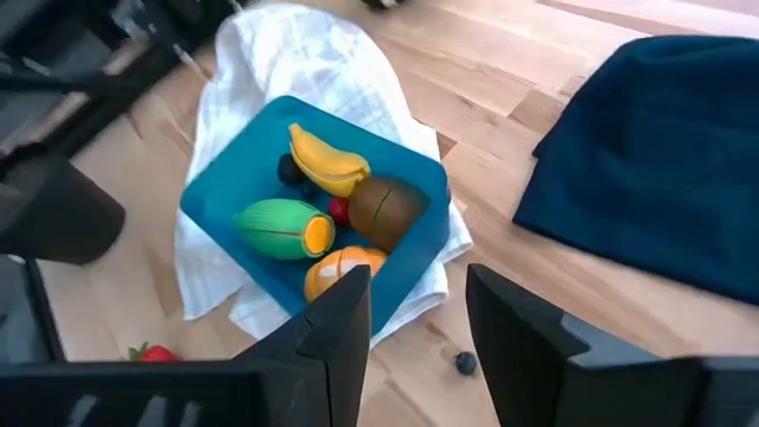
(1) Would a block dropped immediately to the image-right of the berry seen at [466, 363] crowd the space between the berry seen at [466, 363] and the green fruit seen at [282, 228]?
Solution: No
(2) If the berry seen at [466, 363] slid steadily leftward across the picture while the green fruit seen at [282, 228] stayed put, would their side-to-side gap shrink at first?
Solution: Yes
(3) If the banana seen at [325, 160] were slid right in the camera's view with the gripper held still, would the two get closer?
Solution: Yes
